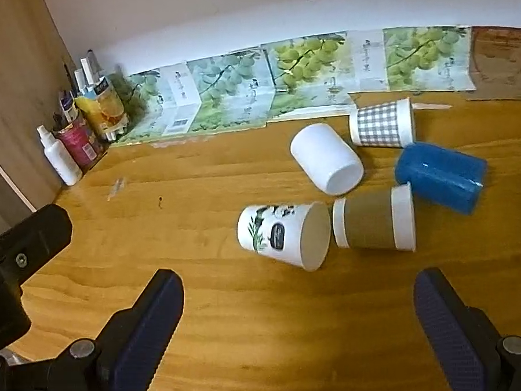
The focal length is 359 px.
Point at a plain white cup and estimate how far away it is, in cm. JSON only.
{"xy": [327, 157], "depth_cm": 43.2}
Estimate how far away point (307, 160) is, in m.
0.450
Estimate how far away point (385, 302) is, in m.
0.338
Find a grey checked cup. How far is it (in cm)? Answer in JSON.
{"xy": [381, 123], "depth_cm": 45.5}
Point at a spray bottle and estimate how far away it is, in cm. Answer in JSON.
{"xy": [60, 160], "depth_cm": 56.1}
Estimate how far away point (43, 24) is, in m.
0.529
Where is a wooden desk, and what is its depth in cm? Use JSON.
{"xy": [272, 325], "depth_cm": 34.4}
